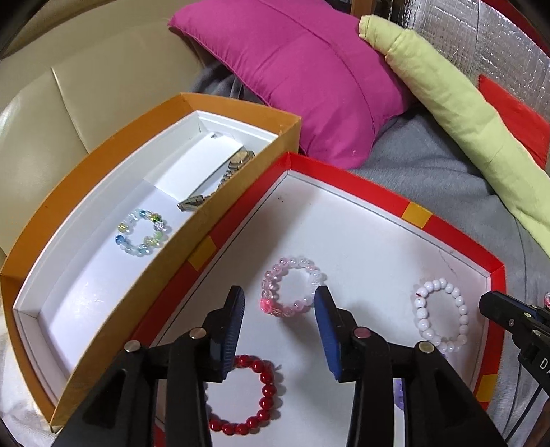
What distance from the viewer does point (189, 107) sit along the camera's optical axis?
268 mm

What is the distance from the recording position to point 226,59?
0.746 ft

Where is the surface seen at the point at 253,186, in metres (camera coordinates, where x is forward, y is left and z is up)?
(0.179, 0.018, 0.030)

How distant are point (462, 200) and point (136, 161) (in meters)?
0.412

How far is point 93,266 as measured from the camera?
15.9 cm

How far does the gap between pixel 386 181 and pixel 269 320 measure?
18.9 cm

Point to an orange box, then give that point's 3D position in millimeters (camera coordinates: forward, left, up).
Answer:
(97, 161), at (192, 210, 77)

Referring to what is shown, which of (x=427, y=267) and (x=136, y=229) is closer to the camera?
(x=427, y=267)

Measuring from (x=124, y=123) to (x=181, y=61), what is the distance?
14.8 cm

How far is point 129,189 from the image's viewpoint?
20.7 cm

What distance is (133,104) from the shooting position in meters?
0.237

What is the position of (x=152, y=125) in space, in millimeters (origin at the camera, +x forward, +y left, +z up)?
(238, 161, 130)

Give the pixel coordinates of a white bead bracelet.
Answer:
[421, 319]

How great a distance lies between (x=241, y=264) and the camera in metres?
0.168

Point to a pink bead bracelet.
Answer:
(273,276)

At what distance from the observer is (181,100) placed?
260 millimetres

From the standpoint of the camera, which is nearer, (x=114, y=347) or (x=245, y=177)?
(x=114, y=347)

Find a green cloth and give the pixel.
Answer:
(475, 132)

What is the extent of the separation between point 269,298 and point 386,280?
0.305 ft

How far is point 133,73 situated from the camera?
0.226m

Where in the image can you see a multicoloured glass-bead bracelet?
[133, 247]

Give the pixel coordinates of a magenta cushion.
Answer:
(296, 67)

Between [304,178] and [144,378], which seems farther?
[304,178]
